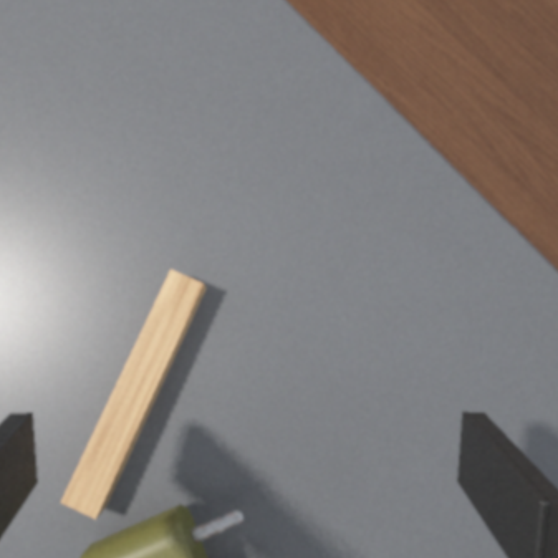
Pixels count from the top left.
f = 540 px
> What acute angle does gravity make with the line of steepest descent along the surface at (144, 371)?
90 deg
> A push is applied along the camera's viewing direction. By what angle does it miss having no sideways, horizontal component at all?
9 deg
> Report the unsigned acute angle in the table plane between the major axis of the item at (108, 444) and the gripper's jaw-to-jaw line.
66 deg
